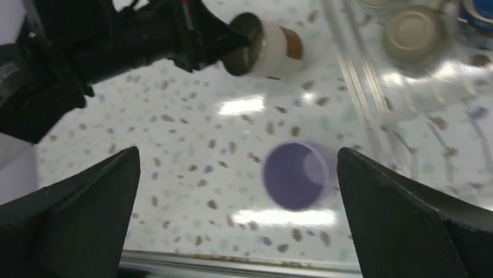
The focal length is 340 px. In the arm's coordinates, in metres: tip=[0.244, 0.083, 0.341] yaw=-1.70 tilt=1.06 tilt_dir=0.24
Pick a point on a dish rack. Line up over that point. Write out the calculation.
Dish rack: at (437, 120)
Where the gripper would land: (382, 145)
Gap right in the picture ≈ 0.062 m
Gap up in the picture ≈ 0.029 m
Picture right, in the arm's axes = (cos(yaw), sin(yaw)) = (cos(-1.70), sin(-1.70)) = (-0.129, -0.992)
Picture up, in the arm's axes = (-sin(yaw), cos(yaw)) = (0.992, -0.129)
Move = gap right · picture right + gap up · picture up = 0.062 · (-0.129, -0.992) + 0.029 · (0.992, -0.129) = (0.021, -0.065) m
Target = tip + move = (0.244, 0.083) + (0.021, -0.065) = (0.265, 0.018) m
Length of the move = √(0.021² + (-0.065)²) = 0.068 m
Lined up before moving (within 0.02 m)? 0.068 ≥ 0.02, so no
